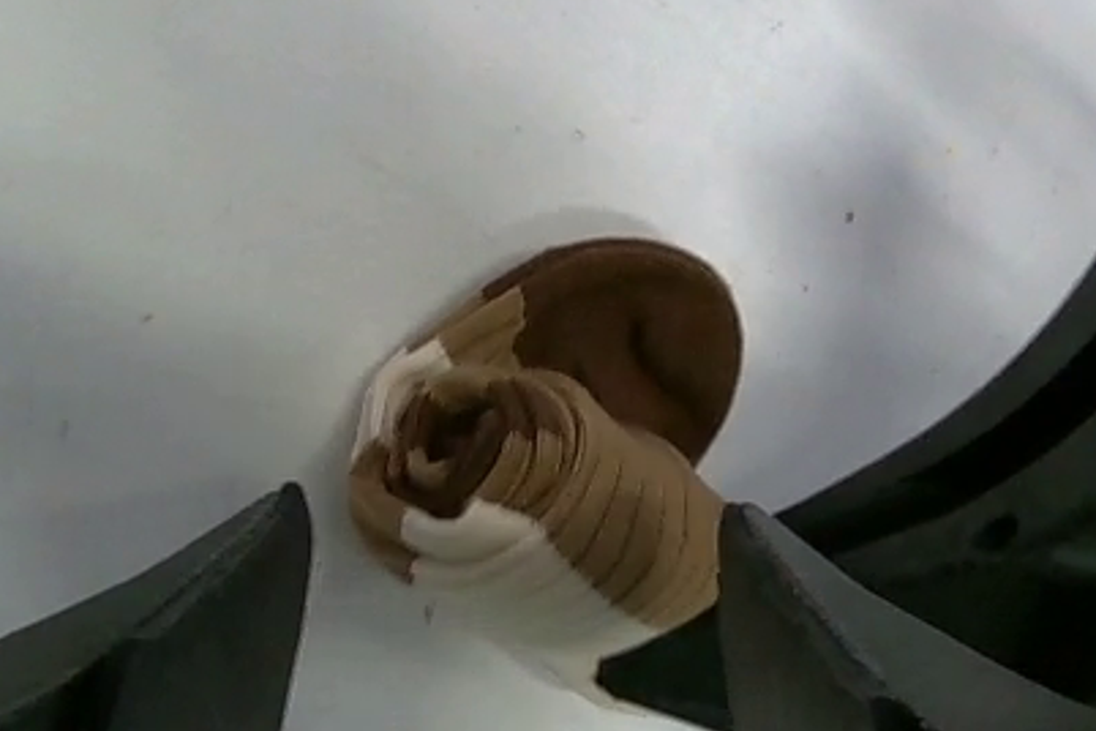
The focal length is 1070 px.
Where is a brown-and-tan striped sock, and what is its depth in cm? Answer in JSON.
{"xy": [524, 484], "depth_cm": 16.6}
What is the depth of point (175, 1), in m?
0.16
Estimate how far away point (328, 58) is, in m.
0.18
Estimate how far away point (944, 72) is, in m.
0.28
